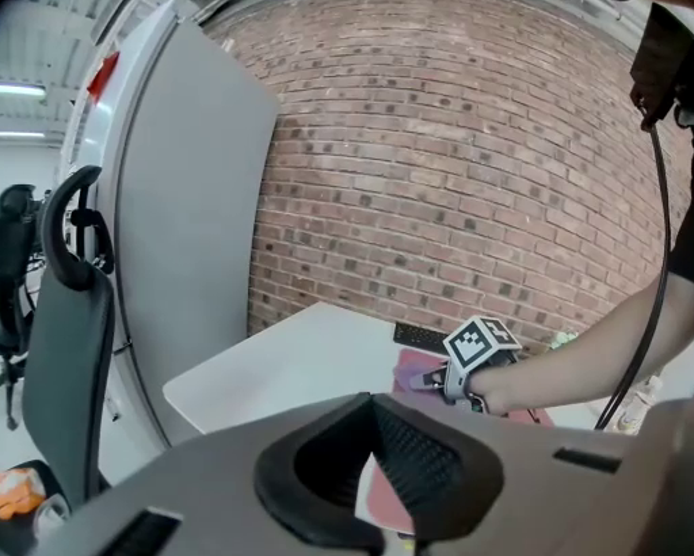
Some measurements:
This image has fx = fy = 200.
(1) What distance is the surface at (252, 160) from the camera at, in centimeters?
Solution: roughly 66.6 centimeters
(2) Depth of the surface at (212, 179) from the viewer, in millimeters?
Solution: roughly 541 millimeters
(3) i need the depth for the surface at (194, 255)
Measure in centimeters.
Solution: roughly 55.9 centimeters
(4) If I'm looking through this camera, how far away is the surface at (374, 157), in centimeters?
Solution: roughly 66.2 centimeters
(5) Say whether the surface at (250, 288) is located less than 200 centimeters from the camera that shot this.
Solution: yes
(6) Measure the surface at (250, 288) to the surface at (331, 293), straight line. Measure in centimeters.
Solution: roughly 41.0 centimeters
